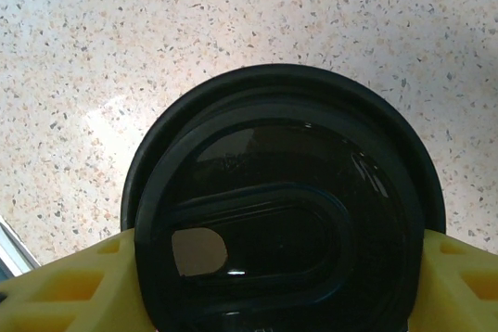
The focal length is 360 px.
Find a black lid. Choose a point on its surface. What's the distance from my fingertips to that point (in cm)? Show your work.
Where the fingertips would meet: at (282, 252), depth ≈ 9.3 cm
Black lid: at (282, 160), depth ≈ 8.5 cm
Ahead = object depth - fingertip depth = 8.5 - 9.3 = -0.8 cm
Right of the fingertips ≈ 0.0 cm
Down from the fingertips ≈ -2.5 cm
Total distance = √(ahead² + right² + down²) = √((-0.8)² + 0.0² + (-2.5)²) = 2.6 cm
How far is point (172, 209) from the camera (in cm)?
8.5
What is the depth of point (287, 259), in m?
0.087
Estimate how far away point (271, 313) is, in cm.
8.5
